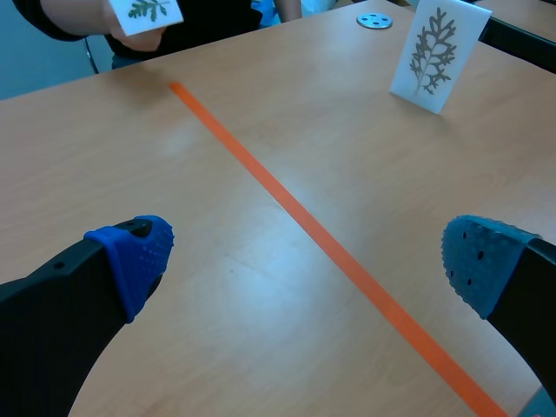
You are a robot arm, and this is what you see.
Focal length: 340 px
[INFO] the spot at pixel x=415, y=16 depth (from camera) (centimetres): 46.9
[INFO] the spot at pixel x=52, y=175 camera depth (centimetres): 41.6
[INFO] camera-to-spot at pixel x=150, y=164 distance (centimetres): 43.3
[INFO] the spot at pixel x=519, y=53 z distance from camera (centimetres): 74.9
